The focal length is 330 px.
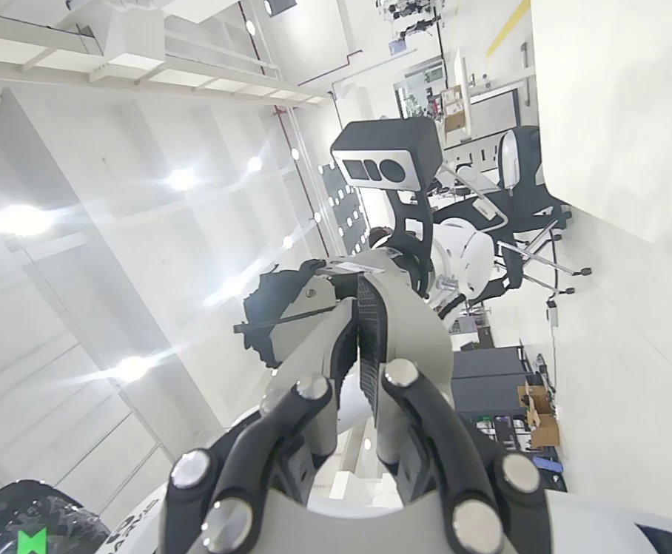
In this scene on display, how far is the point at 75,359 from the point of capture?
170.90 inches

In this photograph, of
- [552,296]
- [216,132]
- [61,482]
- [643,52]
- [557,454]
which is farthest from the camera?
[216,132]

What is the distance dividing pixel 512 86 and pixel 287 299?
3.715 m

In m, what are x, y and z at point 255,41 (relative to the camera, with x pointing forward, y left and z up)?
(6.628, 1.488, 4.455)

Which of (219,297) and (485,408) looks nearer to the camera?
(485,408)

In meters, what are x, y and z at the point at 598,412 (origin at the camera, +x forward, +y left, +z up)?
(2.398, -2.065, -1.065)

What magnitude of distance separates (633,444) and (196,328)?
5.151m

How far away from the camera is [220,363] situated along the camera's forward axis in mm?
5350

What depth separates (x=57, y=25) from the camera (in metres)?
4.442

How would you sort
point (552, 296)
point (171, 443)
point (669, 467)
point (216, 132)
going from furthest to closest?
point (216, 132) → point (171, 443) → point (552, 296) → point (669, 467)

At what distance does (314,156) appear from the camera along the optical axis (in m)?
7.366

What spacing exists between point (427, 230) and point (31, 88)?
583.7 cm

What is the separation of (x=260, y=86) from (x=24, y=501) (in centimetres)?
688.8

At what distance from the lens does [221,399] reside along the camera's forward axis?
526.1 centimetres

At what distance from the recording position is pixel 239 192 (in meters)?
6.117

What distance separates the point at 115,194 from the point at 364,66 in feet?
15.801

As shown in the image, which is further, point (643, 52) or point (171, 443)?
point (171, 443)

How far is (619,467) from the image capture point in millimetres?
2142

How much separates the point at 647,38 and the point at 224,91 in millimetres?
7261

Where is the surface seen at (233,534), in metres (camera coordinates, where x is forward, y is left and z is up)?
(0.057, 0.018, -0.045)

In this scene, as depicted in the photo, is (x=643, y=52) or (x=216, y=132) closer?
(x=643, y=52)

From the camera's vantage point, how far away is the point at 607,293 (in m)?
1.957

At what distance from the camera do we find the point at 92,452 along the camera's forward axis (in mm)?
4402
